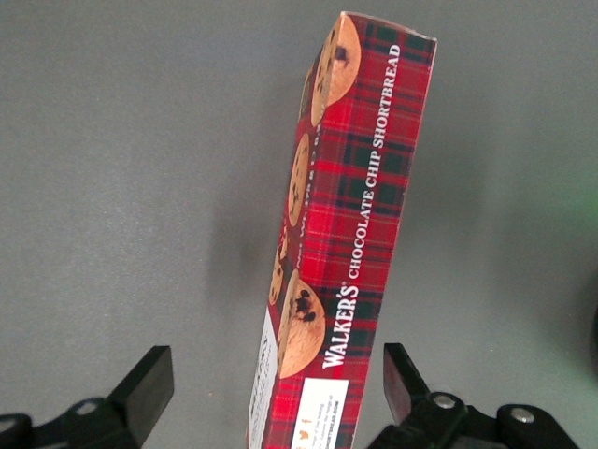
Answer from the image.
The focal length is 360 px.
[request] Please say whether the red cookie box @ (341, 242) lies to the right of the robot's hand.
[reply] Yes.
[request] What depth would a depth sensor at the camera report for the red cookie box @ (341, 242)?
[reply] 13.7 cm.
